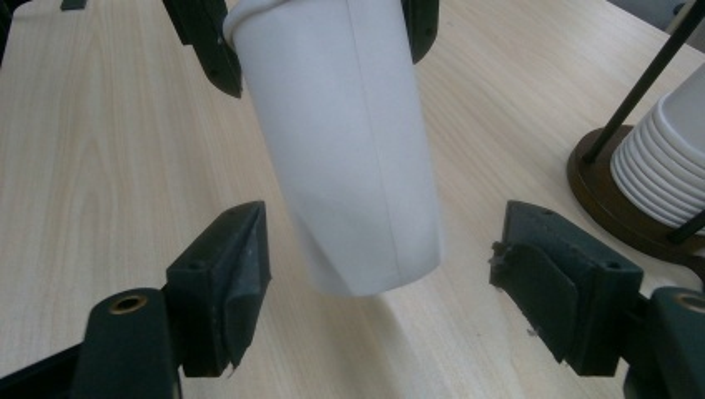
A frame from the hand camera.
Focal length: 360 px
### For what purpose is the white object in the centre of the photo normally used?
Holding drinks

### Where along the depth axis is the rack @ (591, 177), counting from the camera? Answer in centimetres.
approximately 22.4 centimeters

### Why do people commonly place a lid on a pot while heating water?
A lid traps heat and steam, so the water comes to the boil more quickly.

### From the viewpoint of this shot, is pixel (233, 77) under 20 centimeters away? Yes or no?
yes

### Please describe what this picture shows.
A white cup is held at an angle by dark gripper jaws above a light wooden table, with another pair of dark gripper fingers in the foreground and a stack of white items in a dark stand at the right.

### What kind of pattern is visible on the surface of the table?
Light wood grain

